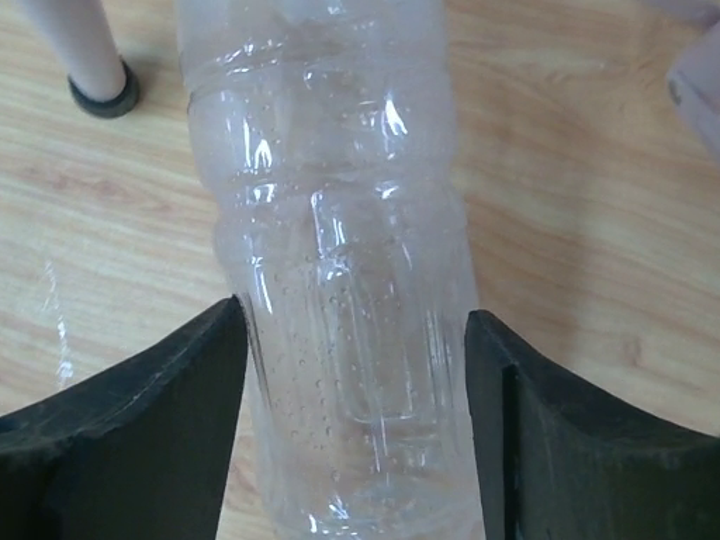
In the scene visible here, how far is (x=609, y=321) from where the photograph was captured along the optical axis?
176 millimetres

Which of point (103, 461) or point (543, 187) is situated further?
point (543, 187)

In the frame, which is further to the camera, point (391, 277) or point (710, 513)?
point (391, 277)

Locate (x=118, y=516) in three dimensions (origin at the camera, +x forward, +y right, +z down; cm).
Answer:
(7.9, -3.1, 3.2)

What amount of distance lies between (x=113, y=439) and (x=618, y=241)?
14.6cm

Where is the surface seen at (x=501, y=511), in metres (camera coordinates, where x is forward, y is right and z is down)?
(0.101, 0.024, 0.040)

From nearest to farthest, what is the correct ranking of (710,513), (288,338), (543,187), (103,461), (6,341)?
(710,513) < (103,461) < (288,338) < (543,187) < (6,341)

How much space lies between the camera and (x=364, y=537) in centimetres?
16.2

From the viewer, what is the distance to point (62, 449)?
6.6 centimetres

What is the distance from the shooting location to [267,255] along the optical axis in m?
0.155

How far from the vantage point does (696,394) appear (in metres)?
0.173

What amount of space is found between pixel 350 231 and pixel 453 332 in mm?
39

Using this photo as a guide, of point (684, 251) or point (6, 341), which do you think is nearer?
point (684, 251)

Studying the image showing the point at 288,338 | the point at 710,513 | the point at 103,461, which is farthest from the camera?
the point at 288,338

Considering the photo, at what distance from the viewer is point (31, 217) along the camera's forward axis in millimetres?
211

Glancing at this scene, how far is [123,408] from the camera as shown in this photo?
0.084 meters

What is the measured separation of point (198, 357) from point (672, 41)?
0.500 feet

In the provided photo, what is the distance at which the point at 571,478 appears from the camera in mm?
63

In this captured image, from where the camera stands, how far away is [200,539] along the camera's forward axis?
113 mm

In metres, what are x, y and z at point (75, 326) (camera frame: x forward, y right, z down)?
(0.212, -0.098, 0.019)

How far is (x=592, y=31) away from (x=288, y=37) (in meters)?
0.087

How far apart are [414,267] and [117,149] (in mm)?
112

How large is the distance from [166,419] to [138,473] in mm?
11
